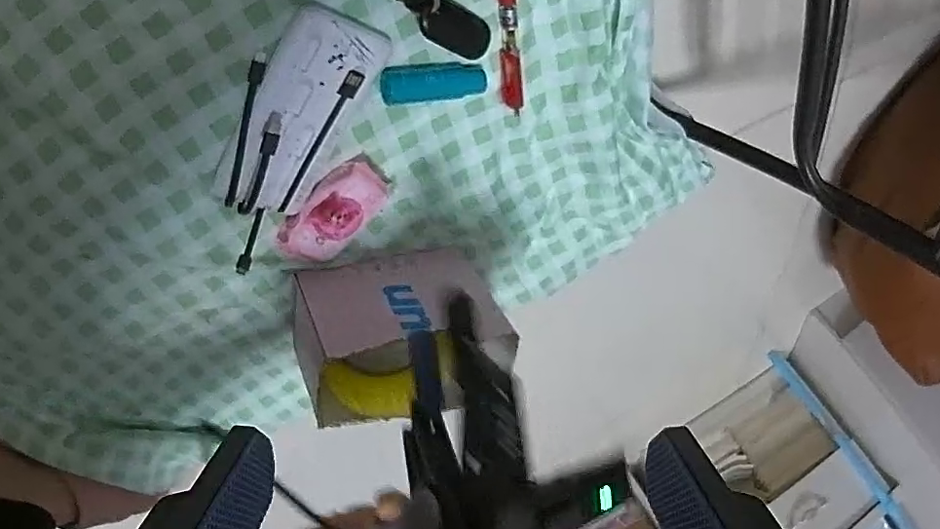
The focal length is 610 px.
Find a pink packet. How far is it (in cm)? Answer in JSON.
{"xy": [333, 209], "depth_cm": 39.9}
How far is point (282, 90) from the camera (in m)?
0.33
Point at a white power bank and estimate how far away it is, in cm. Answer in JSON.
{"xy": [314, 83], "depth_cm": 33.5}
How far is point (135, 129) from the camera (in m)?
0.31
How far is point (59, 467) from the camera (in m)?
0.41
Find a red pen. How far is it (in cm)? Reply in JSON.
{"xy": [507, 31], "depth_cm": 37.5}
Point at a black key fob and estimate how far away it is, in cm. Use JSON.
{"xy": [452, 19], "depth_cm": 34.6}
